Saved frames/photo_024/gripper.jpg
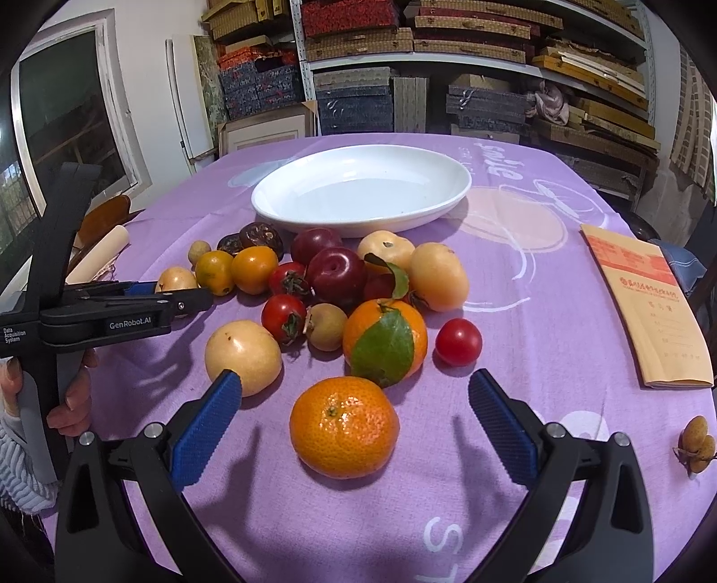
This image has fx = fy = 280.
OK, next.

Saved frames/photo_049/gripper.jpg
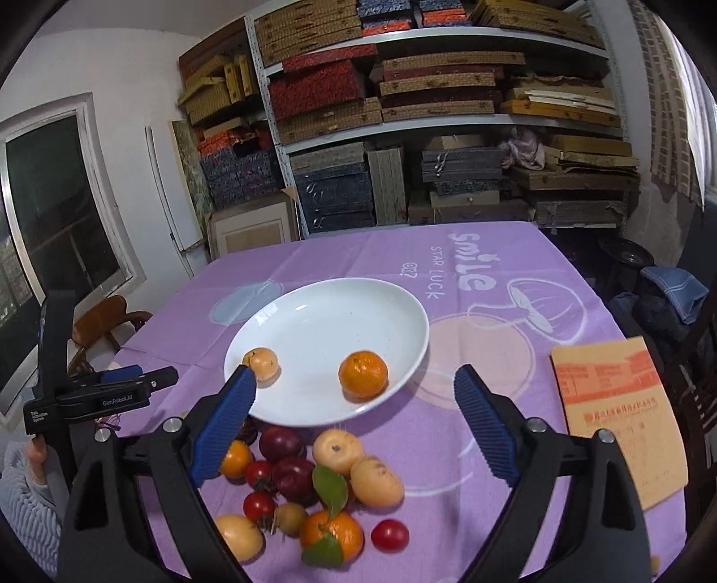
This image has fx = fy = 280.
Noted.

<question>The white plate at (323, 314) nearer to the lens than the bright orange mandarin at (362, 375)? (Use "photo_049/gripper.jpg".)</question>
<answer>no</answer>
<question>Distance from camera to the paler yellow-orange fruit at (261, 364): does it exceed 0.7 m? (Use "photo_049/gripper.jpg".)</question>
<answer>no</answer>
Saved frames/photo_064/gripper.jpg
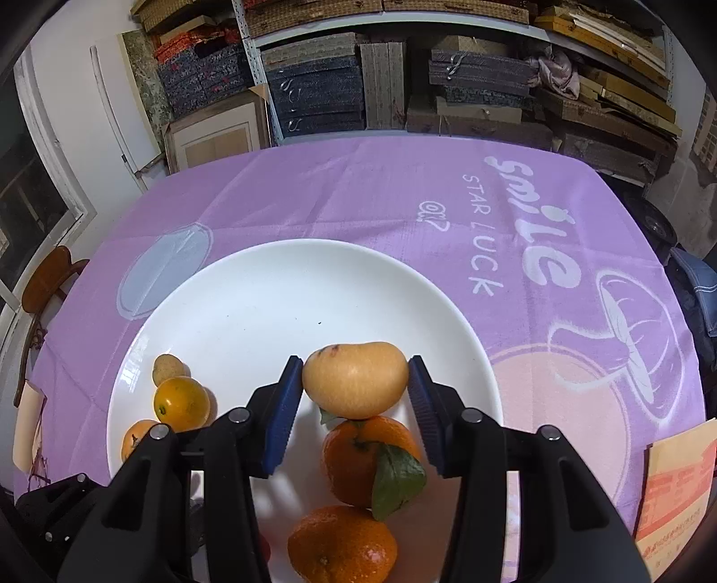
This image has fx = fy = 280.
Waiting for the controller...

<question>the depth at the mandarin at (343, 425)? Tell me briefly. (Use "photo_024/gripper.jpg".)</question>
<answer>Roughly 0.096 m from the viewpoint.</answer>
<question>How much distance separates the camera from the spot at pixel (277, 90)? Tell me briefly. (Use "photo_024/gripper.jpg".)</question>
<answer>Roughly 1.196 m from the viewpoint.</answer>
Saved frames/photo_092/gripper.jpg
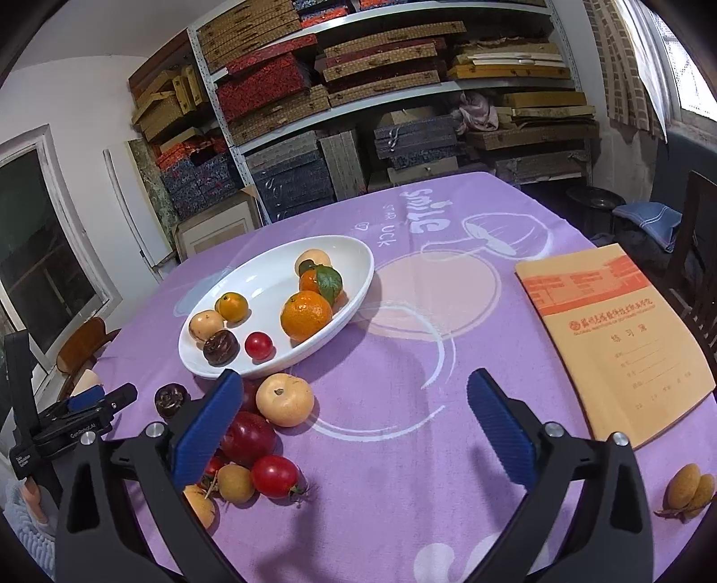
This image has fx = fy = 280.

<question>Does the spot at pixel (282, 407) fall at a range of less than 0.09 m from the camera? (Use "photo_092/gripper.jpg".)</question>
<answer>no</answer>
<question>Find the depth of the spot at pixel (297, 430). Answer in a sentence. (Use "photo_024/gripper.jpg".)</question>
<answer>Its depth is about 0.101 m.</answer>
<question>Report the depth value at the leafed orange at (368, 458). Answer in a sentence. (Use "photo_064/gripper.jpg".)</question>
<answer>It's about 0.095 m away.</answer>
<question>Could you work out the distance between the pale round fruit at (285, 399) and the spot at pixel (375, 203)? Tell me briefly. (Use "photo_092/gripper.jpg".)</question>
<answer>approx 0.491 m</answer>
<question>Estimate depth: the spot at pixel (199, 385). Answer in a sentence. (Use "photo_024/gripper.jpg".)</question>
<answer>The depth is 0.156 m.</answer>
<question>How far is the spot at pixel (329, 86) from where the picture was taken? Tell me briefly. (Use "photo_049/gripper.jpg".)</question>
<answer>Roughly 0.954 m from the viewpoint.</answer>
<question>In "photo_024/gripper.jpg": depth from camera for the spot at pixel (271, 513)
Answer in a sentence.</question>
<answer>Its depth is about 0.099 m.</answer>
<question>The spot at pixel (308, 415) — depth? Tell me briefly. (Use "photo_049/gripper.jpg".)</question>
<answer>Approximately 0.258 m.</answer>
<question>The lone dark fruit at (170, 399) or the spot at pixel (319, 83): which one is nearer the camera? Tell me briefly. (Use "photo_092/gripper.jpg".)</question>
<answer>Looks like the lone dark fruit at (170, 399).</answer>
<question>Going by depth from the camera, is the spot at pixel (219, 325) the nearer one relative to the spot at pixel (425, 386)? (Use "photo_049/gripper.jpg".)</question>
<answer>no</answer>
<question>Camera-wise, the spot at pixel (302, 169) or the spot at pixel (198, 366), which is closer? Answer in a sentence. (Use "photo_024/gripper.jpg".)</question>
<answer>It looks like the spot at pixel (198, 366) is nearer.</answer>
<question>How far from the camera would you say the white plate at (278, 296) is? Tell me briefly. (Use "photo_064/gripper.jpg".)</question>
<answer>About 0.199 m from the camera.</answer>
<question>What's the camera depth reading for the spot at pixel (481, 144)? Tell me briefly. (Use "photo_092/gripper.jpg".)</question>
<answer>1.010 m or so.</answer>
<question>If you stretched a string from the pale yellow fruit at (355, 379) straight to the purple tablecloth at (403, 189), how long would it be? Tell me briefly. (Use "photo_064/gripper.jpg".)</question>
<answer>Just about 0.250 m.</answer>
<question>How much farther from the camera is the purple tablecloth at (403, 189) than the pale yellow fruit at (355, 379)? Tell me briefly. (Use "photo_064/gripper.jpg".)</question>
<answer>0.189 m behind.</answer>
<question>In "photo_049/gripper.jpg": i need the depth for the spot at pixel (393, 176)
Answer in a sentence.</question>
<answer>The spot at pixel (393, 176) sits about 1.260 m away.</answer>
